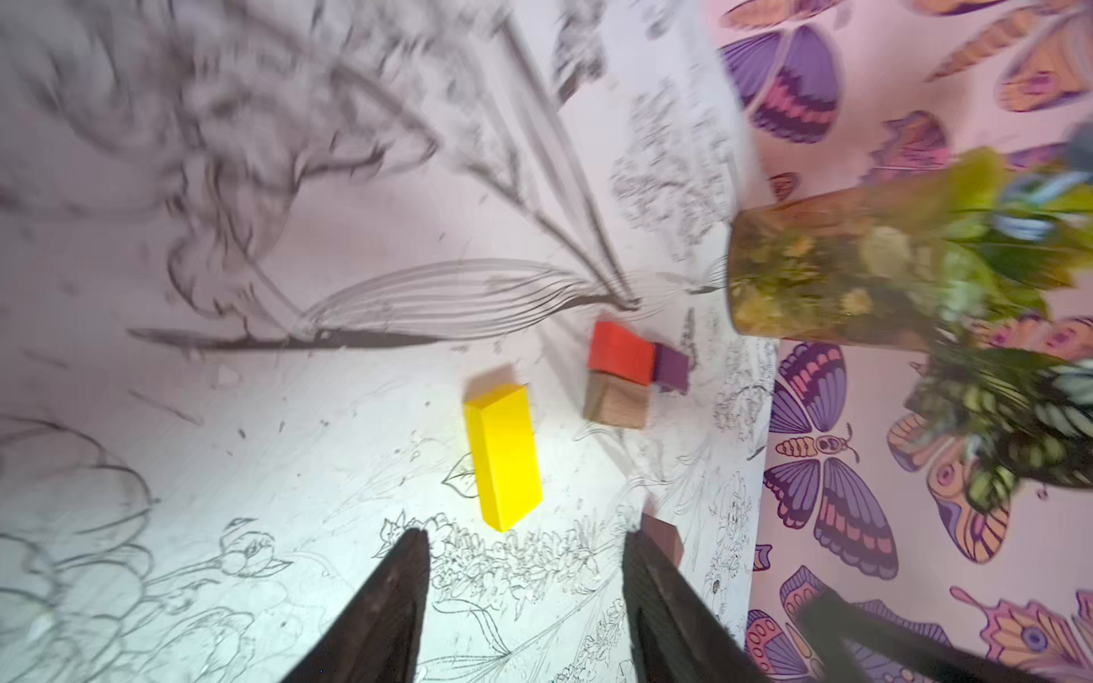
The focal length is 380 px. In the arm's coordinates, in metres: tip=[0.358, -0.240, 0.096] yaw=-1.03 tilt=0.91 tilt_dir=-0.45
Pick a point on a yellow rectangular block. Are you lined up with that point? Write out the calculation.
Yellow rectangular block: pixel (498, 414)
Spot straight below the gripper: (374, 467)
Gap right in the image ≈ 0.052 m
Gap up in the image ≈ 0.014 m
Image right, in the arm's axes = (cos(yaw), sin(yaw)) = (cos(-1.03), sin(-1.03)) = (0.515, -0.857)
Image up, in the arm's axes = (-sin(yaw), cos(yaw)) = (0.857, 0.515)
Move = gap right · image right + gap up · image up = 0.052 · (0.515, -0.857) + 0.014 · (0.857, 0.515) = (0.039, -0.037) m
Target = tip + move = (0.358, -0.240) + (0.039, -0.037) = (0.397, -0.277) m
Length of the move = √(0.039² + (-0.037)²) = 0.054 m
Lined up (within 0.02 m)? 0.054 ≥ 0.02, so no
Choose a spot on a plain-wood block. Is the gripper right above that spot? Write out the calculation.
Plain-wood block: pixel (616, 399)
Spot straight below the gripper: (374, 467)
Gap right in the image ≈ 0.154 m
Gap up in the image ≈ 0.008 m
Image right, in the arm's axes = (cos(yaw), sin(yaw)) = (cos(-1.03), sin(-1.03)) = (0.515, -0.857)
Image up, in the arm's axes = (-sin(yaw), cos(yaw)) = (0.857, 0.515)
Move = gap right · image right + gap up · image up = 0.154 · (0.515, -0.857) + 0.008 · (0.857, 0.515) = (0.086, -0.128) m
Target = tip + move = (0.358, -0.240) + (0.086, -0.128) = (0.444, -0.368) m
Length of the move = √(0.086² + (-0.128)²) = 0.154 m
Lined up (within 0.02 m)? 0.154 ≥ 0.02, so no
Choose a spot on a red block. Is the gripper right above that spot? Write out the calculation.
Red block: pixel (624, 357)
Spot straight below the gripper: (374, 467)
Gap right in the image ≈ 0.162 m
Gap up in the image ≈ 0.033 m
Image right, in the arm's axes = (cos(yaw), sin(yaw)) = (cos(-1.03), sin(-1.03)) = (0.515, -0.857)
Image up, in the arm's axes = (-sin(yaw), cos(yaw)) = (0.857, 0.515)
Move = gap right · image right + gap up · image up = 0.162 · (0.515, -0.857) + 0.033 · (0.857, 0.515) = (0.112, -0.122) m
Target = tip + move = (0.358, -0.240) + (0.112, -0.122) = (0.470, -0.362) m
Length of the move = √(0.112² + (-0.122)²) = 0.166 m
Lined up (within 0.02 m)? 0.166 ≥ 0.02, so no
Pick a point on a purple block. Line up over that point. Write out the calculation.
Purple block: pixel (673, 363)
Spot straight below the gripper: (374, 467)
Gap right in the image ≈ 0.240 m
Gap up in the image ≈ 0.024 m
Image right, in the arm's axes = (cos(yaw), sin(yaw)) = (cos(-1.03), sin(-1.03)) = (0.515, -0.857)
Image up, in the arm's axes = (-sin(yaw), cos(yaw)) = (0.857, 0.515)
Move = gap right · image right + gap up · image up = 0.240 · (0.515, -0.857) + 0.024 · (0.857, 0.515) = (0.144, -0.193) m
Target = tip + move = (0.358, -0.240) + (0.144, -0.193) = (0.502, -0.433) m
Length of the move = √(0.144² + (-0.193)²) = 0.241 m
Lined up to begin with (within 0.02 m)? 0.241 ≥ 0.02, so no
